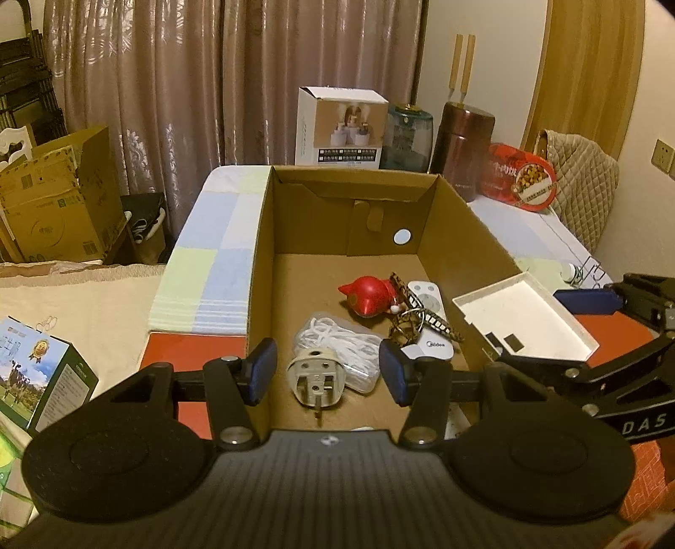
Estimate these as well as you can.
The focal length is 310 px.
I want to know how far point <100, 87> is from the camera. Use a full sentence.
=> Point <100, 87> lies at roughly 103.1 centimeters from the camera.
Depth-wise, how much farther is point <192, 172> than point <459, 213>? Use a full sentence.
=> With point <459, 213> set to zero depth, point <192, 172> sits at 111.7 centimeters.
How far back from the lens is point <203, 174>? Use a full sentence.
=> The camera is separated from point <203, 174> by 147.1 centimeters.
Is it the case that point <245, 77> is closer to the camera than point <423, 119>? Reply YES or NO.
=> NO
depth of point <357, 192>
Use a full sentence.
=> The image puts point <357, 192> at a depth of 37.5 centimeters.
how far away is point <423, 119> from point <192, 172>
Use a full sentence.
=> The distance from point <192, 172> to point <423, 119> is 128.3 centimeters.
